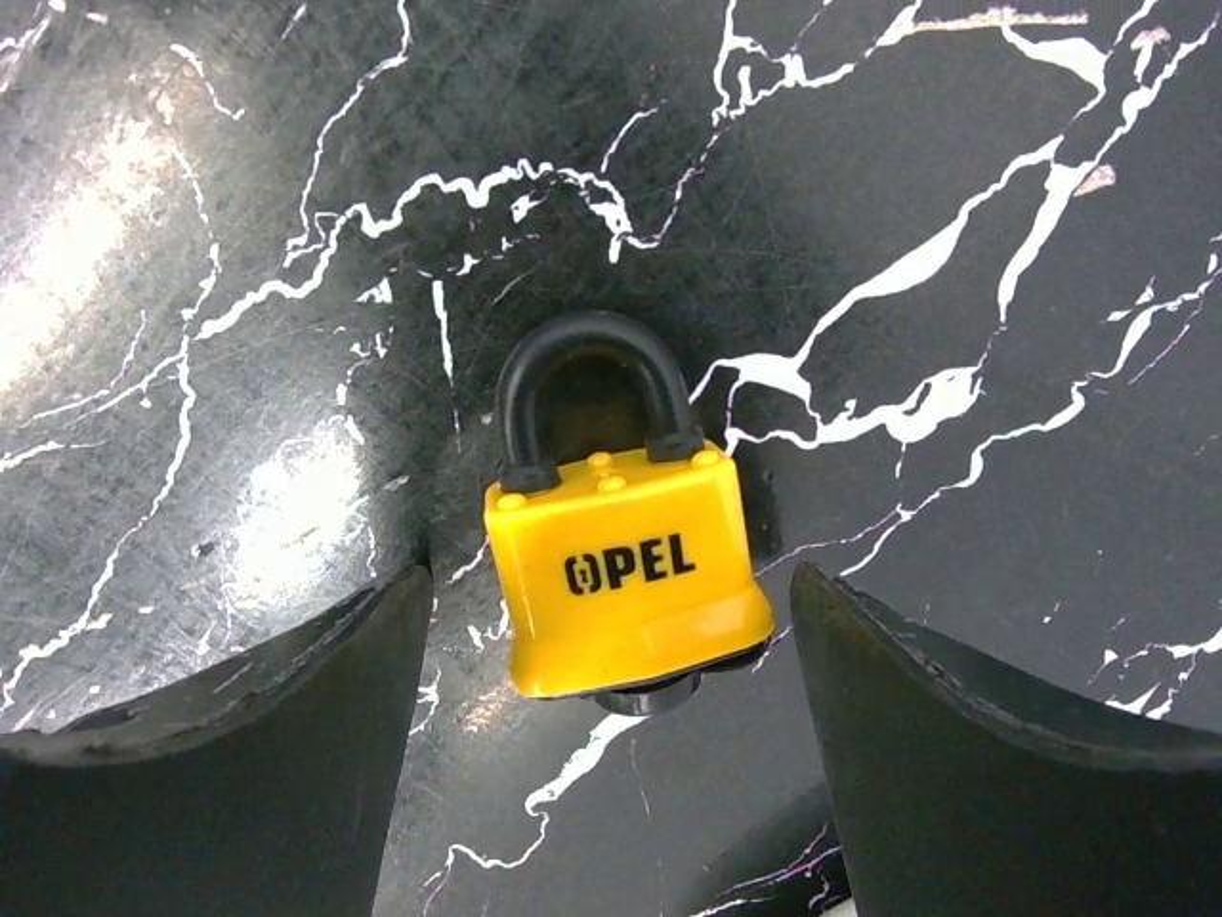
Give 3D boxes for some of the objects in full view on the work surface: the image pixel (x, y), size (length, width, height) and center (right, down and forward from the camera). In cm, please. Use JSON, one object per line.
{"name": "yellow padlock", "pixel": [627, 577], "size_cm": [7.2, 4.3, 3.5], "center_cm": [0.1, 1.3, 13.3]}

